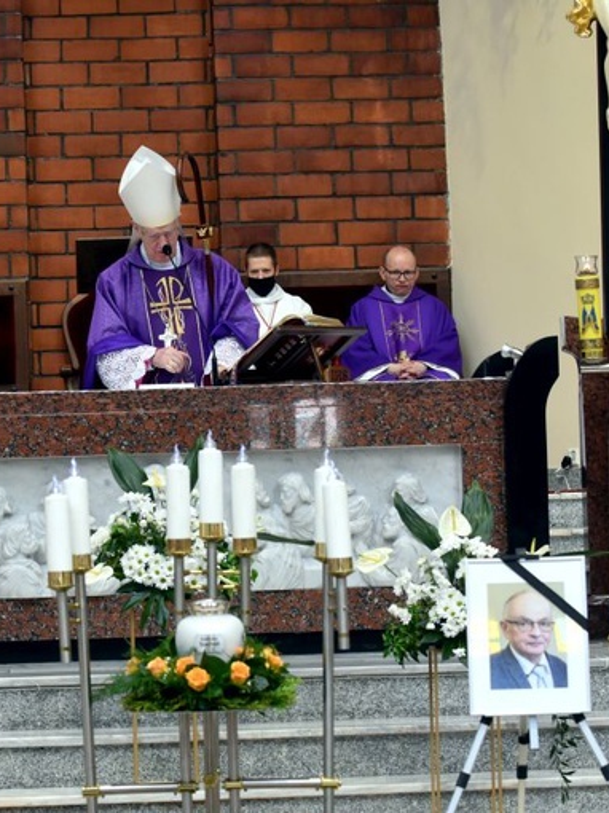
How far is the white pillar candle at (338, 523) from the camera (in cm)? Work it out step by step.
Endpoints: (334, 476), (337, 560)
Actual size ≈ 16.8 cm
Apparent size = √((337 - 334)² + (560 - 476)²) = 84 px
Focal length ≈ 4210 px
Depth = focal length × actual size / apparent size = 4210 × 16.8 / 84 = 842.0 cm
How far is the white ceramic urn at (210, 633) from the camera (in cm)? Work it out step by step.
Endpoints: (174, 630), (245, 630)
Actual size ≈ 13.8 cm
Apparent size = 245 - 174 = 71 px
Depth = focal length × actual size / apparent size = 4210 × 13.8 / 71 = 818.3 cm
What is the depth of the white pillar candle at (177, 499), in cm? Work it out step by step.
Endpoints: (176, 446), (178, 540)
Actual size ≈ 19.0 cm
Apparent size = √((178 - 176)² + (540 - 446)²) = 94 px
Depth = focal length × actual size / apparent size = 4210 × 19.0 / 94 = 851.0 cm
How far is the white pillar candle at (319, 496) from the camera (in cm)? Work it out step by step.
Endpoints: (326, 448), (315, 544)
Actual size ≈ 19.7 cm
Apparent size = √((326 - 315)² + (544 - 448)²) = 97 px
Depth = focal length × actual size / apparent size = 4210 × 19.7 / 97 = 855.0 cm
